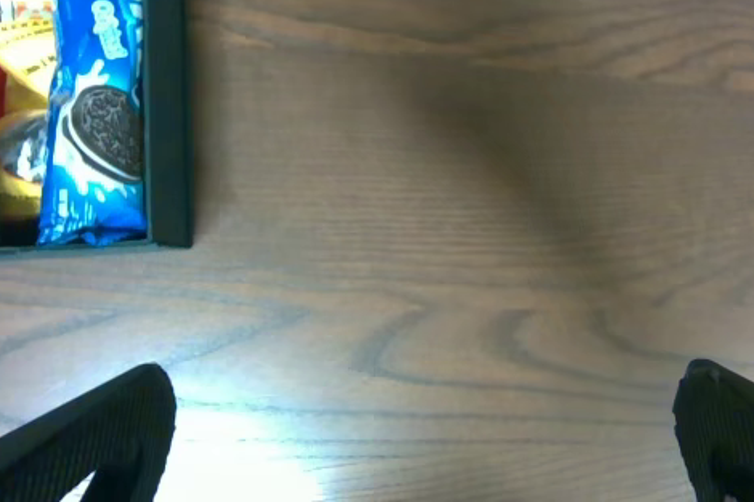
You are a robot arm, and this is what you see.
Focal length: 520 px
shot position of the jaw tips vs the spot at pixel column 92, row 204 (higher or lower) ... lower
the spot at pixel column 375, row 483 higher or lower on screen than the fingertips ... lower
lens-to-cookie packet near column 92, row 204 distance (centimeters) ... 23.4
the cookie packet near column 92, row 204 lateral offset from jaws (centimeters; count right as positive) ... -14.9
